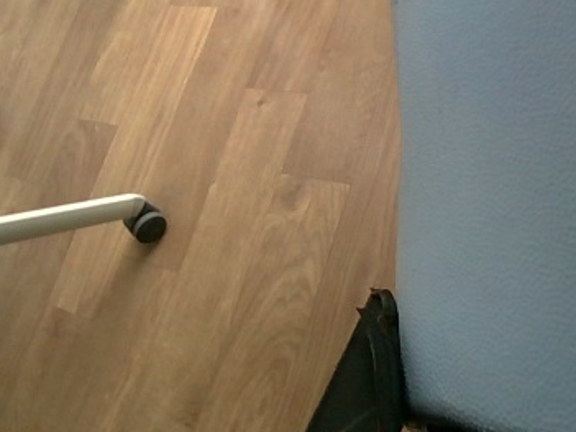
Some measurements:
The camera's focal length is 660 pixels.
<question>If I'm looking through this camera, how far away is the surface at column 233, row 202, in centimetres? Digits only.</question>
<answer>84.2</answer>
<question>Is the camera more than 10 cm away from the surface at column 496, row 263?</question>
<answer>no</answer>
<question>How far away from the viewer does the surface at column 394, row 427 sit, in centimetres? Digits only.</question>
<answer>6.8</answer>
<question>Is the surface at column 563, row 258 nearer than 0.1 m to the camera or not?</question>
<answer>yes</answer>
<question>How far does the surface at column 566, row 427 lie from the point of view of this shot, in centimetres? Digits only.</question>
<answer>6.3</answer>
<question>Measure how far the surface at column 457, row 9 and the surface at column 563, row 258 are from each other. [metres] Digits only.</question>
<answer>0.032</answer>
